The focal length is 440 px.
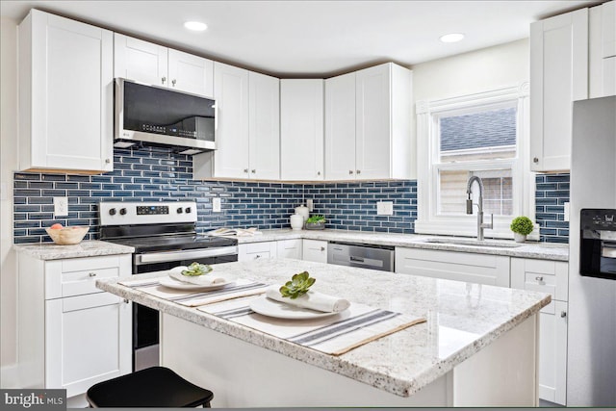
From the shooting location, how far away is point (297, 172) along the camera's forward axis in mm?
4047

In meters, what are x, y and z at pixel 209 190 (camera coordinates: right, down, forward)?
(-0.86, -0.13, 3.87)

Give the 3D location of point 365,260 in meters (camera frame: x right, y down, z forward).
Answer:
(0.44, 0.42, 3.39)

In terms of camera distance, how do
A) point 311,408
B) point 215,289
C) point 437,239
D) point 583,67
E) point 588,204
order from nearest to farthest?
point 311,408
point 215,289
point 588,204
point 583,67
point 437,239

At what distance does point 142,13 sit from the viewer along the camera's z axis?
2.80 metres

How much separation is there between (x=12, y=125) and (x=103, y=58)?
72 cm

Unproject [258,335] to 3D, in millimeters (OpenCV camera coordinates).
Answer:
(-119, 313, 1070)

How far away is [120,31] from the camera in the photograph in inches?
121

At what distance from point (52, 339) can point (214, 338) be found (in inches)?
52.8

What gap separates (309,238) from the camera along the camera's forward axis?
3.79 metres

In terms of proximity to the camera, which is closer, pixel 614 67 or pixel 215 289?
pixel 215 289

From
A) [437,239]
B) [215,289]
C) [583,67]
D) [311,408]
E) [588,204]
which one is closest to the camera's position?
[311,408]

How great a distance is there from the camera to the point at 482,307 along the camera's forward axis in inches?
51.3

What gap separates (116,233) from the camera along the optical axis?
3188 mm

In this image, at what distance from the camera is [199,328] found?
168 cm

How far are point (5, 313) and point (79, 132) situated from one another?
127cm

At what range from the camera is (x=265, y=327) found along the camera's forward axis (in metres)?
1.11

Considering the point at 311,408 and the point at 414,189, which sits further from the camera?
the point at 414,189

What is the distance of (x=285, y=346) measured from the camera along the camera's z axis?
101 cm

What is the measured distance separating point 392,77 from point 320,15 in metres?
0.98

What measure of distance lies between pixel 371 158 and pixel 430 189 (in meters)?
0.56

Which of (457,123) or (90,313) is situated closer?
(90,313)

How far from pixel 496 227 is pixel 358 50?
172cm
